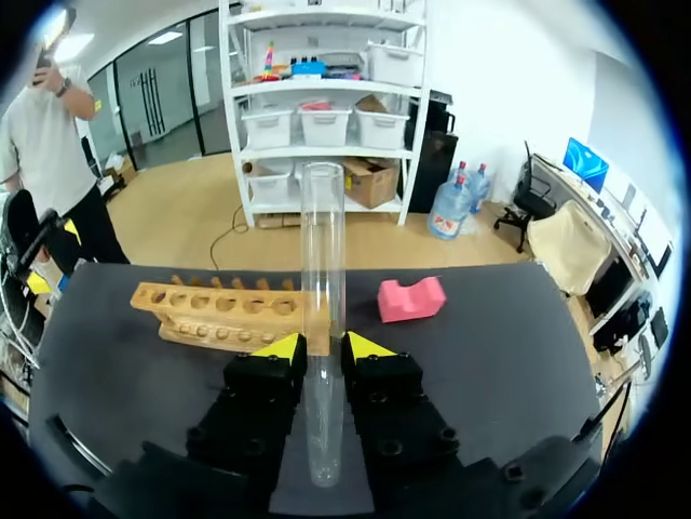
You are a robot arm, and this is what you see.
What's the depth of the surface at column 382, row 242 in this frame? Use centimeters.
153.3 cm
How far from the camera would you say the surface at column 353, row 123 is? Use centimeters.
132.5 cm
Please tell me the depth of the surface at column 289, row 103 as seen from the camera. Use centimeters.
140.3 cm
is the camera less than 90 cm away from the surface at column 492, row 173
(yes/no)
No
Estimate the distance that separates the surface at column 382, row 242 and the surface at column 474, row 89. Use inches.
62.8 in
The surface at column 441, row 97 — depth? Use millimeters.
1271 mm
